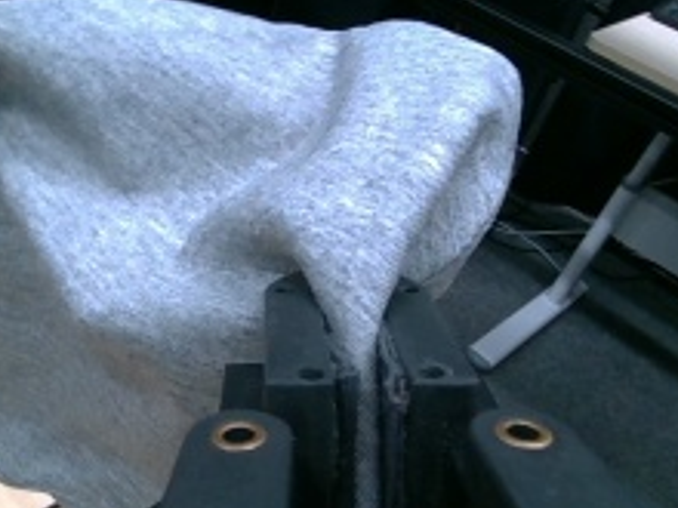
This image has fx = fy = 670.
How far from the camera would you say the spot at pixel (103, 210) is?
1. 0.08 m
2. 0.16 m
Answer: 2
Taking depth into account, what's the distance between the spot at pixel (38, 321) and the spot at pixel (645, 69)?
1. 1.67 m
2. 1.09 m
Answer: 2
the depth at the spot at pixel (303, 16)?
1. 1.82 m
2. 0.96 m
3. 3.45 m
Answer: 1
Check whether the spot at pixel (38, 321) lies at a greater depth than the spot at pixel (611, 207).
1. No
2. Yes
Answer: 1
